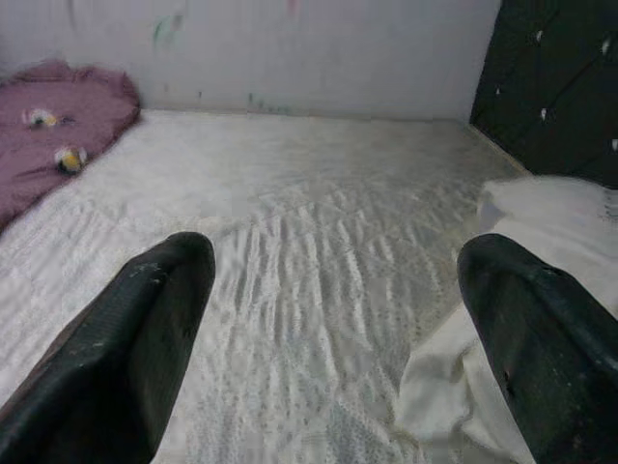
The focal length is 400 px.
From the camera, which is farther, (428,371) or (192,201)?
(192,201)

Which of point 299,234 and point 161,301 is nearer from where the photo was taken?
point 161,301

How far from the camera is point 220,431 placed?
1.443 ft

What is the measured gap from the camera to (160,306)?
2.73 inches

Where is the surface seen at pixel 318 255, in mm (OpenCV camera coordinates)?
(14, 46, 721)

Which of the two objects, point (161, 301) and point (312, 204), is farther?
point (312, 204)

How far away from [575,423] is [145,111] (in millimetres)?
1511

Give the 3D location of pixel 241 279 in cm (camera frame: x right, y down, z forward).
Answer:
(-11.4, 8.2, 65.6)

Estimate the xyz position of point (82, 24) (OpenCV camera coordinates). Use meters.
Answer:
(-0.737, -0.667, 1.272)

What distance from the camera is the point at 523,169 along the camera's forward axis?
1101mm

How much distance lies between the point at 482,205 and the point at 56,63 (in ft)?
4.576

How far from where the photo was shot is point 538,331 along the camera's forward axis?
0.224ft

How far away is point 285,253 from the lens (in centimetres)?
72.2

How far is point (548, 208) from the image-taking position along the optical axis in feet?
2.011

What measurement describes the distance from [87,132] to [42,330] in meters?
0.729

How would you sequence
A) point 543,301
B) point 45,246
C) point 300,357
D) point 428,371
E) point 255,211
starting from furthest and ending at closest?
point 255,211 > point 45,246 > point 300,357 > point 428,371 > point 543,301

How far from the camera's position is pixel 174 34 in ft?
4.250

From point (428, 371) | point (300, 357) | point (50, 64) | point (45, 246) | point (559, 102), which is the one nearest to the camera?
point (428, 371)

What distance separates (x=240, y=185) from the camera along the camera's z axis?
940mm

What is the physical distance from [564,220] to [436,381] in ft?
1.010

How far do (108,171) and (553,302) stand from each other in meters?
1.062

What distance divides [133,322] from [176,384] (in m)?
0.025

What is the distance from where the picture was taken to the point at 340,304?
2.022 ft
